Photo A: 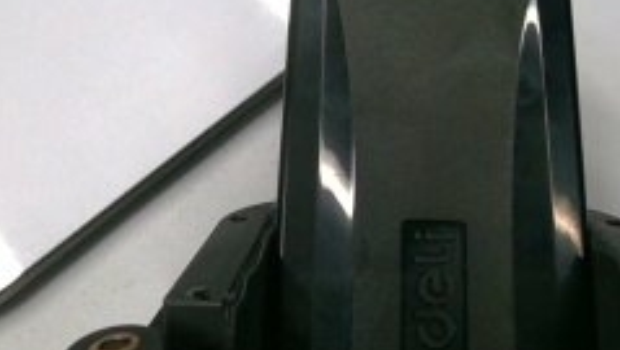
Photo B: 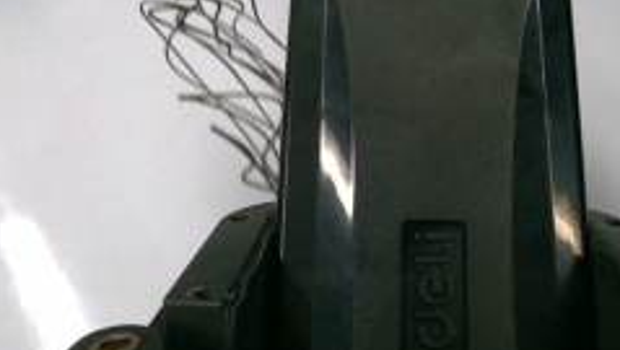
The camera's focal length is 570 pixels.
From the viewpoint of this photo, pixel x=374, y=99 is eighty-one millimetres away.
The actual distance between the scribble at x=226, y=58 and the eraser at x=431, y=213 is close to one hundred twenty-nine millimetres.
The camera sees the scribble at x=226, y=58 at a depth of one hundred ninety millimetres.
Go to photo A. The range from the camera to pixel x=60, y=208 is one hundred forty millimetres.
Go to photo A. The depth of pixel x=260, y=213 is eighty-nine millimetres.
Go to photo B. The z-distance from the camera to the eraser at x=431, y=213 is seventy-five millimetres.
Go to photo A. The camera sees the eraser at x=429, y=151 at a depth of seventy-eight millimetres.
